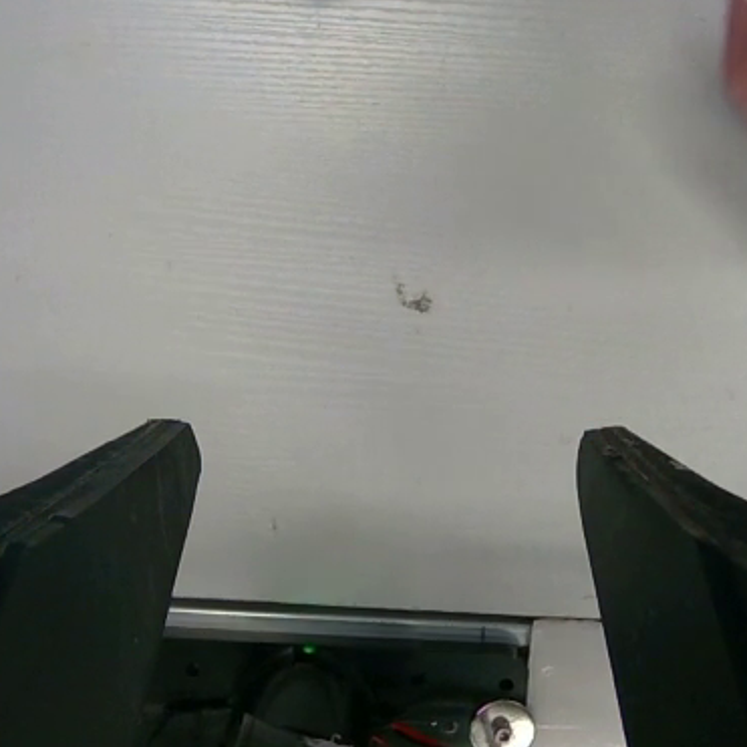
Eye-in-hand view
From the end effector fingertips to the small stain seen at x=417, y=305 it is 0.191 m.
